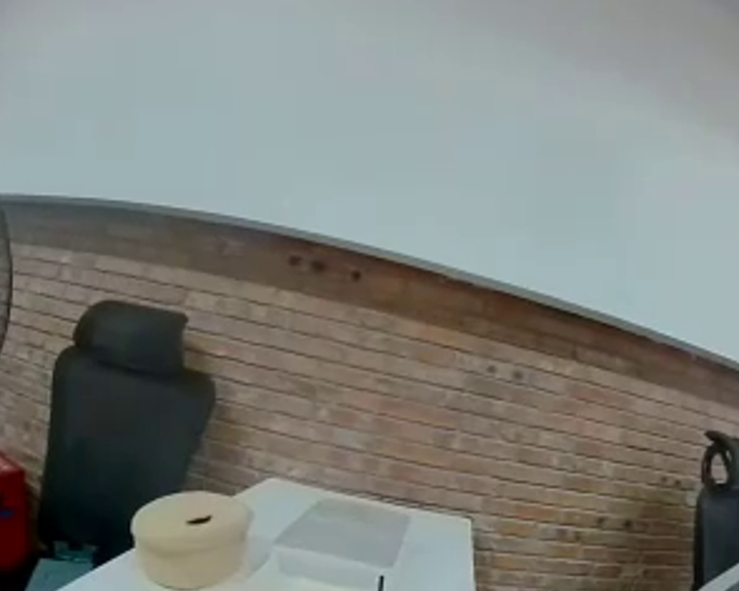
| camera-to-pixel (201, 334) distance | 125.0 centimeters |
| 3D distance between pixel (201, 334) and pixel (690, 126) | 173.9 centimeters |
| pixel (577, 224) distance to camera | 98.6 centimeters |
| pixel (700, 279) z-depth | 88.1 centimeters |
